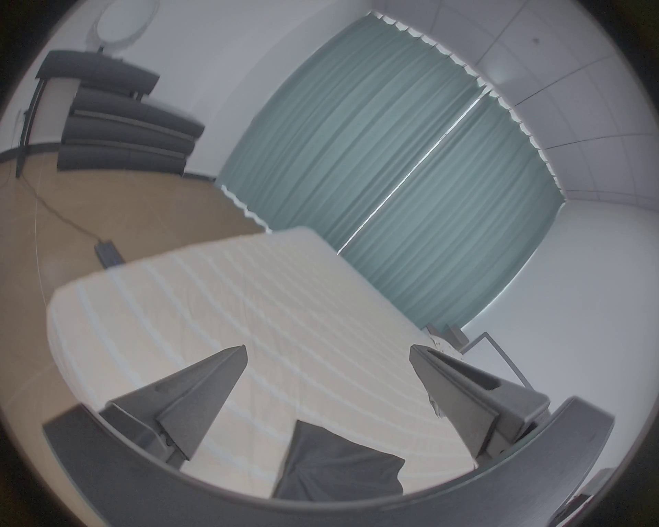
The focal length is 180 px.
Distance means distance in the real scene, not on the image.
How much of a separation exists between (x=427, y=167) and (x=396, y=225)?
0.619 meters

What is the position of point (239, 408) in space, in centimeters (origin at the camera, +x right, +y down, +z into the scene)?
(-15.2, 24.3, 22.9)

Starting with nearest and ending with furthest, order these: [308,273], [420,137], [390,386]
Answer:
1. [390,386]
2. [308,273]
3. [420,137]

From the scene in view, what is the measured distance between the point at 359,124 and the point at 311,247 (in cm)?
127.6

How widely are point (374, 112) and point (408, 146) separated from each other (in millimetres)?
462

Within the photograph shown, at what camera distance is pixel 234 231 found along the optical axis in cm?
140.9

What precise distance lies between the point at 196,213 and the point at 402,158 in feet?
5.930

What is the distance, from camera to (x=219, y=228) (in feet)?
4.163

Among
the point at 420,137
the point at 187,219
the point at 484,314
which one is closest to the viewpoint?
the point at 187,219

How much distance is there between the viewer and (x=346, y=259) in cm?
176.3

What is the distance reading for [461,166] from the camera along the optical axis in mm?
1298

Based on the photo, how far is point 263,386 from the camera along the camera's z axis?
0.292m

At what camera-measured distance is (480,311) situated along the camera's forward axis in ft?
5.347

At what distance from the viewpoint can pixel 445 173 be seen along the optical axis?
1.353 m

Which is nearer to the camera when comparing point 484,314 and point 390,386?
point 390,386

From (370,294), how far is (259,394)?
1.034 metres

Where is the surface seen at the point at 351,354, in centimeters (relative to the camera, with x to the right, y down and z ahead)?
(7.8, 30.5, 56.2)

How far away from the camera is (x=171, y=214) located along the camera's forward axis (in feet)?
3.117

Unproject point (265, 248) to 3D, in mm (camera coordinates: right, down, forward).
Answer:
(-259, -63, 696)

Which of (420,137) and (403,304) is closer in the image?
(420,137)

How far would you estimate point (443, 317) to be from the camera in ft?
5.715

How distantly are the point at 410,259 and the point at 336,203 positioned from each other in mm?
895

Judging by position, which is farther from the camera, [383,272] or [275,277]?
[383,272]
